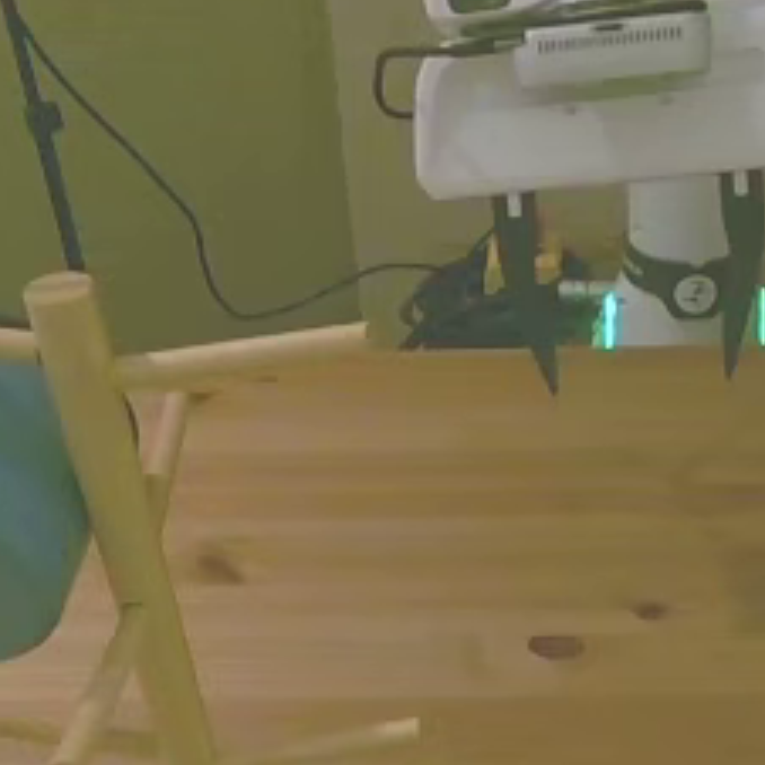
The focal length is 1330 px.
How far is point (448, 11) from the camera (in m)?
0.61
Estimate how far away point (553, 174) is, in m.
0.64
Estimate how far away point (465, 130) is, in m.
0.64
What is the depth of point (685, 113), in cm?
62.4
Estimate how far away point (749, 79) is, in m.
0.62
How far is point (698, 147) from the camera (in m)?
0.62
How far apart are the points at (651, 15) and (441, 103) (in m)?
0.11
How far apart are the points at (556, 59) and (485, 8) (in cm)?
4.1
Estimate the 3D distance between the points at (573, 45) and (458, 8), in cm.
5.6
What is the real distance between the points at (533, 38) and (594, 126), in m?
0.05
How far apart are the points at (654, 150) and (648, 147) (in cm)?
0.4
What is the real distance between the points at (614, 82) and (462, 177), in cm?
8.5
